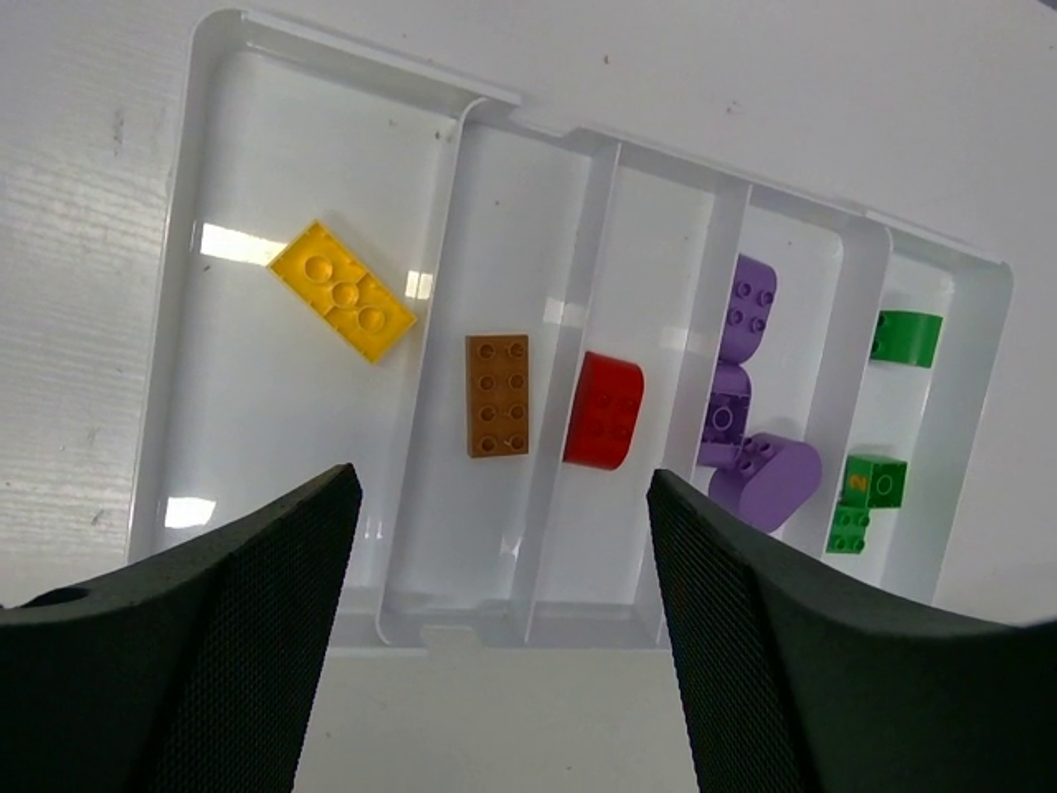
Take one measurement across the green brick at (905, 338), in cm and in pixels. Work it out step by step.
Physical size ≈ 2.9 cm
Edge pixels: (902, 362), (910, 313)
Size in the image = √((910 - 902)² + (362 - 313)²) = 50 px
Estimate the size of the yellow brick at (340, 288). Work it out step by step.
Physical size ≈ 6.3 cm
Edge pixels: (292, 243), (395, 341)
Size in the image = √((395 - 292)² + (341 - 243)²) = 142 px
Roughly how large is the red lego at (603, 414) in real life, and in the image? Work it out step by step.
Physical size ≈ 6.0 cm
Edge pixels: (591, 466), (618, 358)
Size in the image = √((618 - 591)² + (466 - 358)²) = 111 px
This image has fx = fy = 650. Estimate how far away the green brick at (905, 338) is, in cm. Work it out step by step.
Depth = focal length · physical size / size in the image = 650 · 2.9 / 50 = 37.7 cm
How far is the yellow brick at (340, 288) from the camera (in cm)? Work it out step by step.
Depth = focal length · physical size / size in the image = 650 · 6.3 / 142 = 28.8 cm
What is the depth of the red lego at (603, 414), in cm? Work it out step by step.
Depth = focal length · physical size / size in the image = 650 · 6.0 / 111 = 35.1 cm
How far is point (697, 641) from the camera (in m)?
0.110
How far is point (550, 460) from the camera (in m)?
0.348
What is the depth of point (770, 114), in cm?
37.4
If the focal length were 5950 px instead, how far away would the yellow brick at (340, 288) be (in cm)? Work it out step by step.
Depth = focal length · physical size / size in the image = 5950 · 6.3 / 142 = 264.0 cm
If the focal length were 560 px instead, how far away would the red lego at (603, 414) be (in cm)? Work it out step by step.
Depth = focal length · physical size / size in the image = 560 · 6.0 / 111 = 30.3 cm
